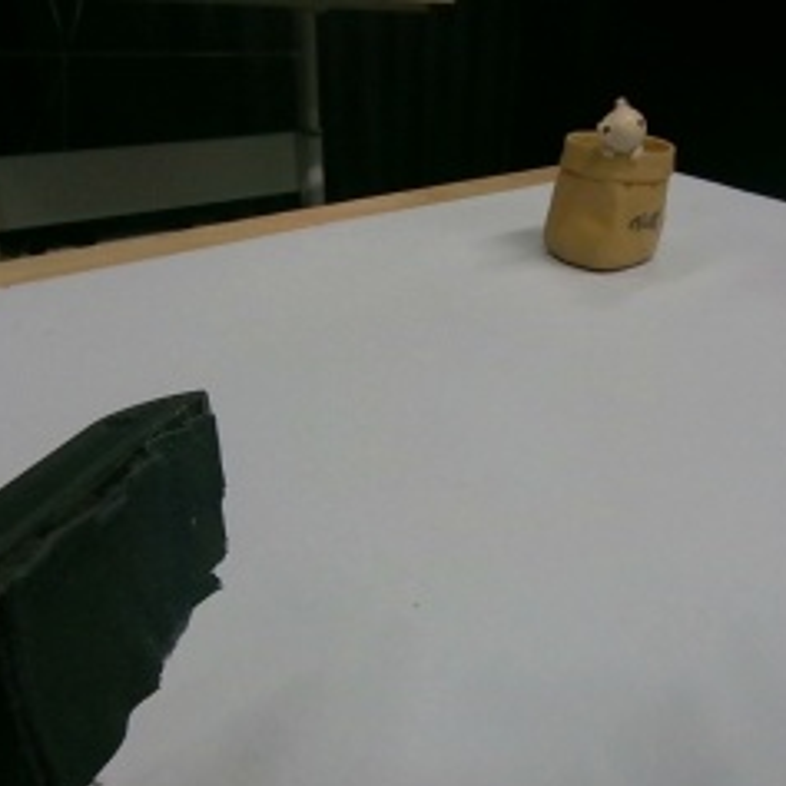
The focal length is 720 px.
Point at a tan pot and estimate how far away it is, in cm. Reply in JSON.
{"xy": [605, 220], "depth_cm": 46.5}
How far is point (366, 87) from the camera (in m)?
2.238
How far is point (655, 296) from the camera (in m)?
0.456
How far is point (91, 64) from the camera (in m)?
1.657
